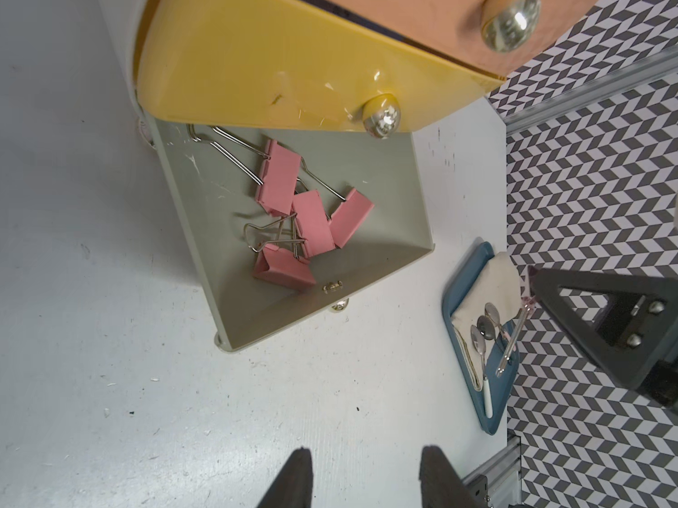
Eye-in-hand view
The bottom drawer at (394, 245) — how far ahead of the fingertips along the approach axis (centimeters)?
22.4
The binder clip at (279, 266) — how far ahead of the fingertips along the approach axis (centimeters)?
16.2
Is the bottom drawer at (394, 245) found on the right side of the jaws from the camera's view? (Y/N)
Y
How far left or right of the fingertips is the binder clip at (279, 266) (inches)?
2.2 left
